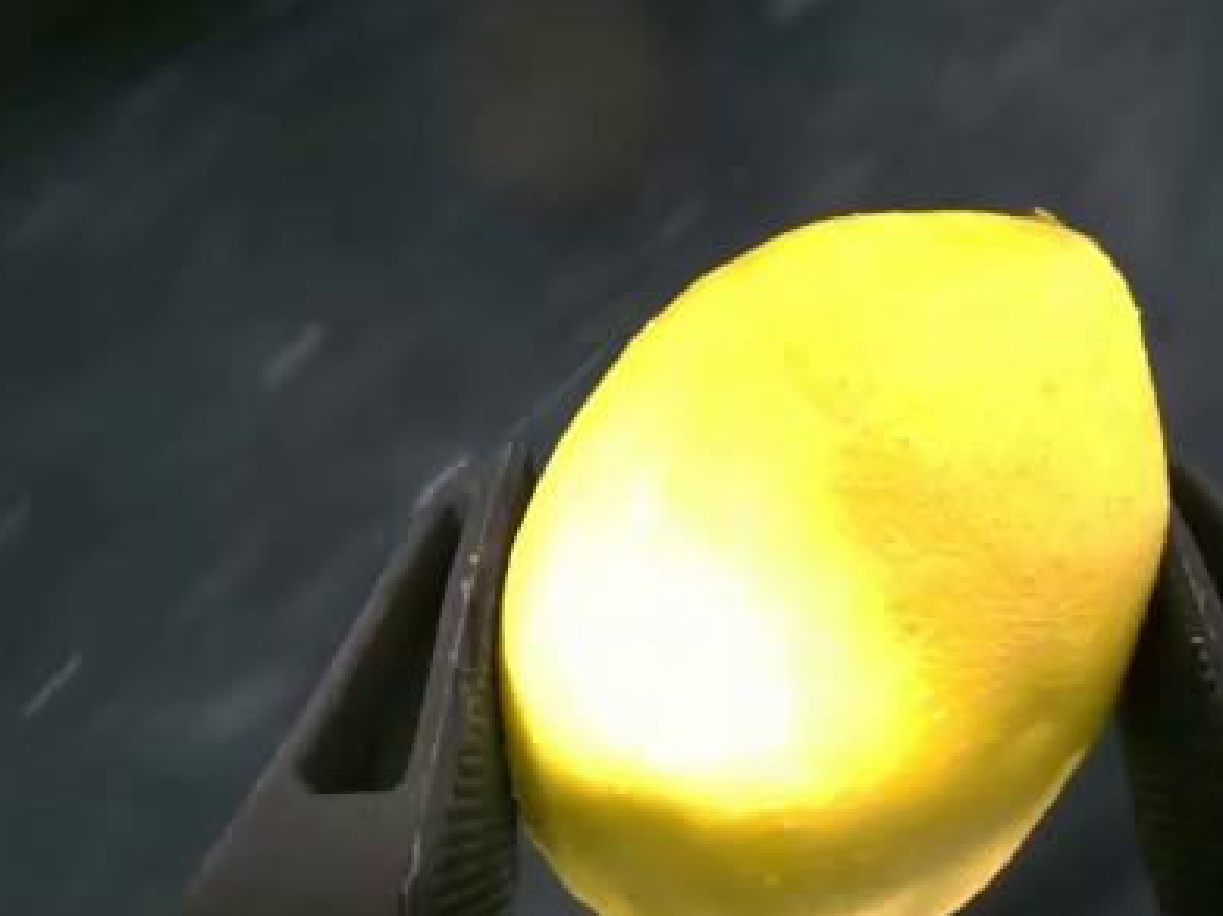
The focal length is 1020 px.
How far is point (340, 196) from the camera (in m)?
0.184
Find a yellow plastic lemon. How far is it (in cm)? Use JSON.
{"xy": [835, 553], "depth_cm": 8.1}
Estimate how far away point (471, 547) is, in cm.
10.3
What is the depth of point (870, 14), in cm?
20.6
